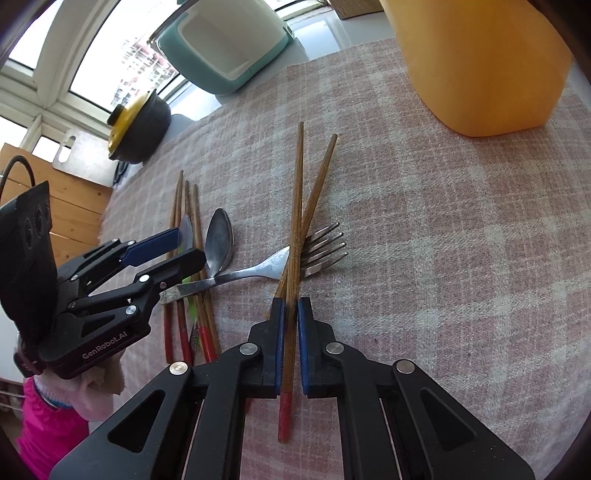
- pixel (x=252, y=227) distance from lens (inches): 6.8
- pixel (x=146, y=126) range from camera (inches): 12.3
- pixel (x=178, y=239) vs pixel (x=372, y=282) nearer camera: pixel (x=372, y=282)
- depth reading for pixel (x=324, y=421) (inches): 4.4
- estimated 3D distance, pixel (x=372, y=282) to pixel (x=437, y=213) (inches): 2.2
- pixel (x=241, y=307) camera depth (inches): 6.4
